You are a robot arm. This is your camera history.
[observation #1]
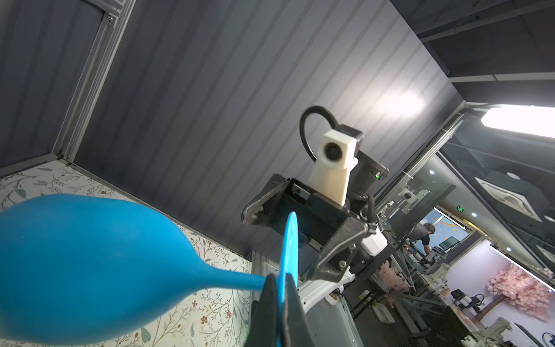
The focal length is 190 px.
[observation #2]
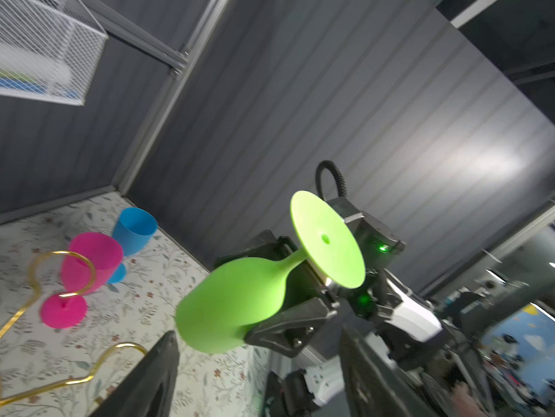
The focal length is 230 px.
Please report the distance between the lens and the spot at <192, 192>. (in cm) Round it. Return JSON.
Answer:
{"answer_cm": 79}
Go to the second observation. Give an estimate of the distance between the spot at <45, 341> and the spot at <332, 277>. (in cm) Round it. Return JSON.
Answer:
{"answer_cm": 53}
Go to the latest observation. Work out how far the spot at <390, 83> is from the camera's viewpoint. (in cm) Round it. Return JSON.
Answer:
{"answer_cm": 65}
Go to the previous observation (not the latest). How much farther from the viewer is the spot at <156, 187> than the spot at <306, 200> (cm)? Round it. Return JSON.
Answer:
{"answer_cm": 46}
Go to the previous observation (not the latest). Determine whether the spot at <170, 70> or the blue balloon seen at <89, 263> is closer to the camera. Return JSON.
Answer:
{"answer": "blue balloon seen at <89, 263>"}
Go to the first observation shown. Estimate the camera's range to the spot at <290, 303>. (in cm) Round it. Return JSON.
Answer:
{"answer_cm": 7}
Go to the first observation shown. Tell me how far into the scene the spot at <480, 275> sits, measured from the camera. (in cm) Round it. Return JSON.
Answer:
{"answer_cm": 269}
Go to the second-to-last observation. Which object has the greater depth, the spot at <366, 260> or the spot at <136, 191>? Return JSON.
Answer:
{"answer": "spot at <136, 191>"}
